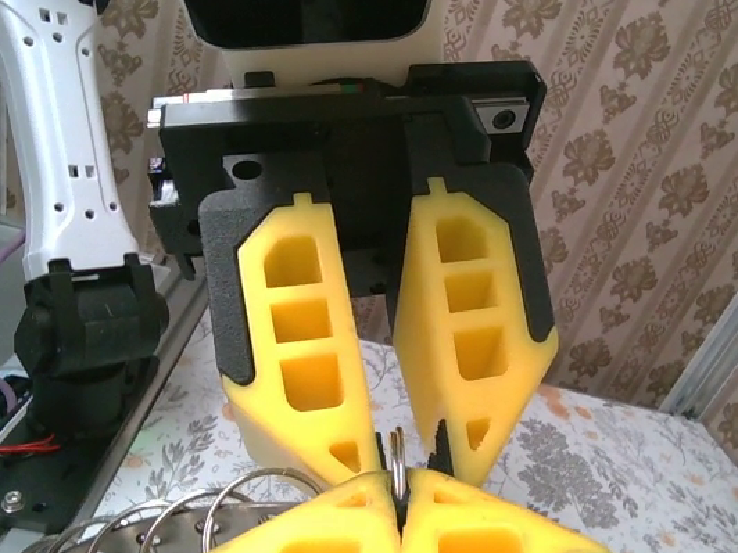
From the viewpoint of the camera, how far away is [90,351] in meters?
0.36

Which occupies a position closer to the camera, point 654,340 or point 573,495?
point 573,495

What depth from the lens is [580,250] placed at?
725mm

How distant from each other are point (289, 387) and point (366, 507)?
3.8cm

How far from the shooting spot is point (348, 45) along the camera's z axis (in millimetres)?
121

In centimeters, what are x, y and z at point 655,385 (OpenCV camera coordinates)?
(45.0, 17.2, 82.2)

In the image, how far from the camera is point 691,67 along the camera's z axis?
2.048 feet

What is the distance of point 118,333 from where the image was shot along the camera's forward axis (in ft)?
1.23

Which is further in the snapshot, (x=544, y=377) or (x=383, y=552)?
(x=544, y=377)

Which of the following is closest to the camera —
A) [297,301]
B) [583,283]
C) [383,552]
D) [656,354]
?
[383,552]

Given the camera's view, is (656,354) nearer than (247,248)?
No

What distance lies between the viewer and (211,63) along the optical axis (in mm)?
620

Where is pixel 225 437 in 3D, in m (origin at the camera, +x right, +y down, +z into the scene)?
(-0.126, 0.142, 0.478)

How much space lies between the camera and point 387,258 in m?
0.15

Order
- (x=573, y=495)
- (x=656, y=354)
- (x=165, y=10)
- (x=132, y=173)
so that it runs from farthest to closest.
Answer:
(x=656, y=354), (x=132, y=173), (x=165, y=10), (x=573, y=495)

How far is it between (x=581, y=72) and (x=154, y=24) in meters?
0.48

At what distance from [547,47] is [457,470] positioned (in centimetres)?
62.9

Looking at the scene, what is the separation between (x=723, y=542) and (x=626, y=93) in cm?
51.1

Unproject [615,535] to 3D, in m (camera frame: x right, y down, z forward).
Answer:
(0.237, 0.250, 0.501)

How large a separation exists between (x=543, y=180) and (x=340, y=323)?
63.6cm

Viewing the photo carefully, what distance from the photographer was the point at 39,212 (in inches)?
14.21

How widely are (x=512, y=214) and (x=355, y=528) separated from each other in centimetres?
7.4

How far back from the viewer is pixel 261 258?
107 mm
